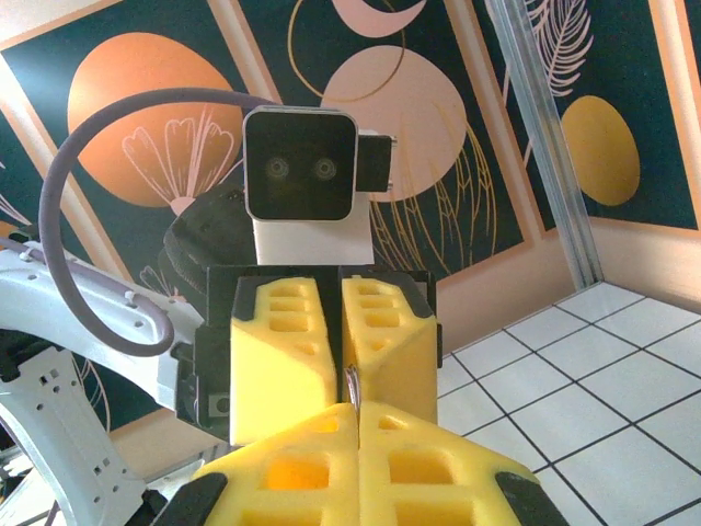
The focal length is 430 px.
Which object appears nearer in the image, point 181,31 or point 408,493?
point 408,493

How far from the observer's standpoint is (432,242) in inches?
30.73

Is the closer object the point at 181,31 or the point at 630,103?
the point at 630,103

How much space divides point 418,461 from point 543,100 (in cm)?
79.2

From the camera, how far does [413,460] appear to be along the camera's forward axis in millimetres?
71

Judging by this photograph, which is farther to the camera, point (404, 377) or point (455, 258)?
point (455, 258)

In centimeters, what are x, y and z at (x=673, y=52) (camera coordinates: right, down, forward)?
(36.8, -24.6, 49.0)

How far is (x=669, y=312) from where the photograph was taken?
2.003 feet

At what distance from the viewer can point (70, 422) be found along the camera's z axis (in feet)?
1.35

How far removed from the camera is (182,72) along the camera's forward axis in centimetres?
67.1

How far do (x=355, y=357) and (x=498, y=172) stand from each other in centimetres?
74.3

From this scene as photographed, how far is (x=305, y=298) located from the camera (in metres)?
0.13

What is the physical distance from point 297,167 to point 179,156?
601 millimetres

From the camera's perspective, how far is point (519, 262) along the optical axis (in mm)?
807

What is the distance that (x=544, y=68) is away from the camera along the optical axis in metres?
0.71

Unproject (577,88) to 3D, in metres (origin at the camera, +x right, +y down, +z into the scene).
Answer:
(0.348, -0.274, 0.656)

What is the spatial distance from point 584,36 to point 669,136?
0.604ft

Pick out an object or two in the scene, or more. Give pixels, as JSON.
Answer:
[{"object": "thin silvery keyring", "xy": [352, 381]}]
